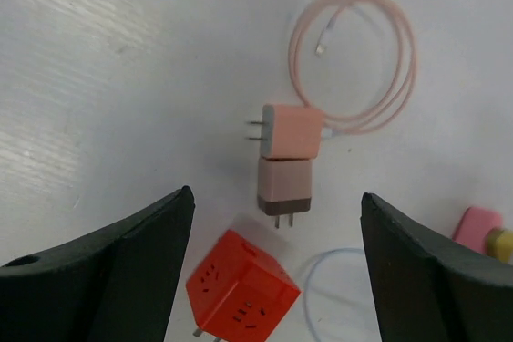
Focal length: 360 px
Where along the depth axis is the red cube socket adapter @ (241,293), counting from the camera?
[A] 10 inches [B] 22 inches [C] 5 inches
[A] 10 inches
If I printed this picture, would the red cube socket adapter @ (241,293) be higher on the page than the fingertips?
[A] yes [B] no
[B] no
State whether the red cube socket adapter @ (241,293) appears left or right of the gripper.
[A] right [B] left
[B] left
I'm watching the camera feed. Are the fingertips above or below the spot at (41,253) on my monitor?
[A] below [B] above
[B] above
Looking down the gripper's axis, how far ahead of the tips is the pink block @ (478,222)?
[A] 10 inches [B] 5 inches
[B] 5 inches
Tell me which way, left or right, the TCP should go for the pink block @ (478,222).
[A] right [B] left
[A] right
